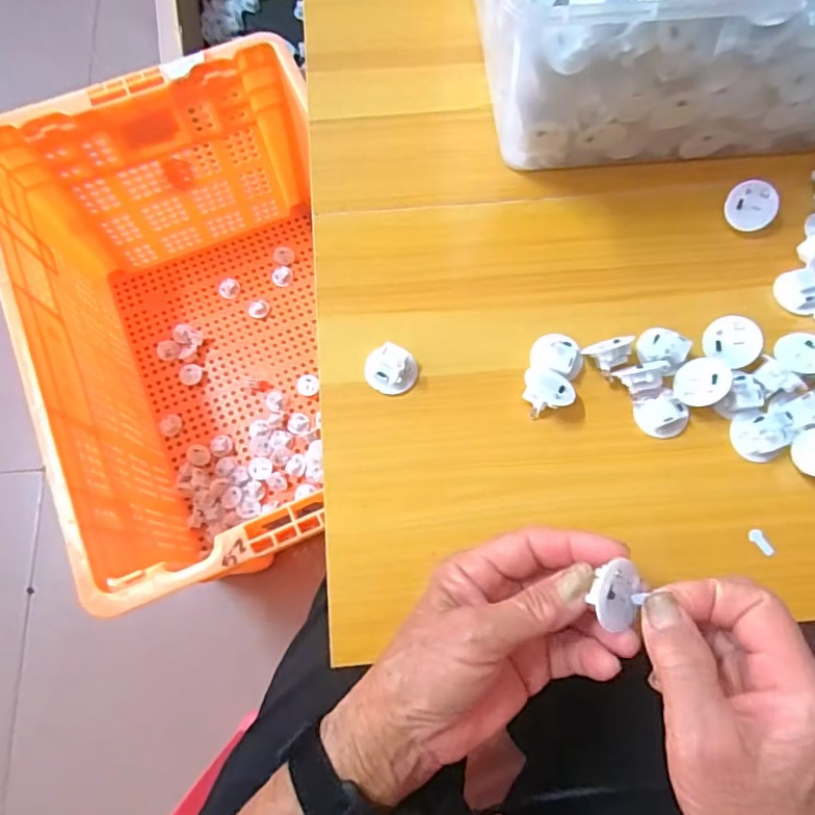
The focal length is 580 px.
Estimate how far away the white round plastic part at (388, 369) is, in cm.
37.1
